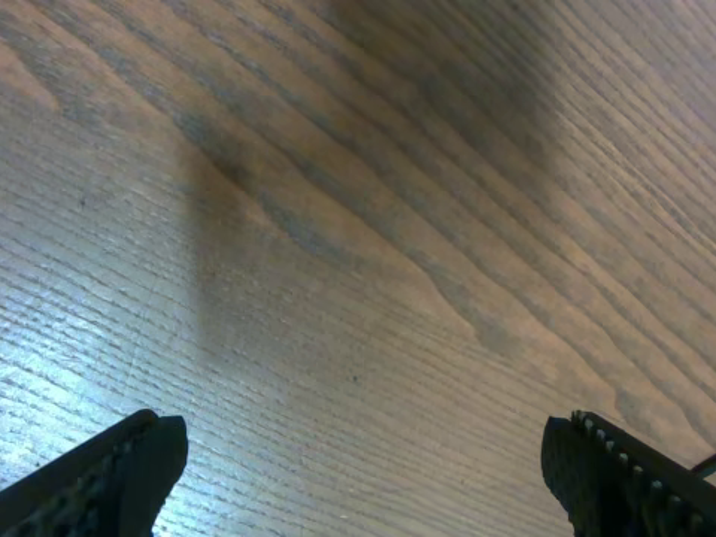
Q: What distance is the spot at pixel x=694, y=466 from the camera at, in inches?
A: Close to 9.2 inches.
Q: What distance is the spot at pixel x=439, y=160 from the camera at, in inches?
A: Close to 7.0 inches.
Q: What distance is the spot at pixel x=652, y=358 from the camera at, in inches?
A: Close to 8.6 inches.
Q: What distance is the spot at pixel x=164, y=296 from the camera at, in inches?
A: Close to 6.2 inches.
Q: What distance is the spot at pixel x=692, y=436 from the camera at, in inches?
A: Close to 9.1 inches.
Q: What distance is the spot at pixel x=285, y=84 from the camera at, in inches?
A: Close to 6.3 inches.
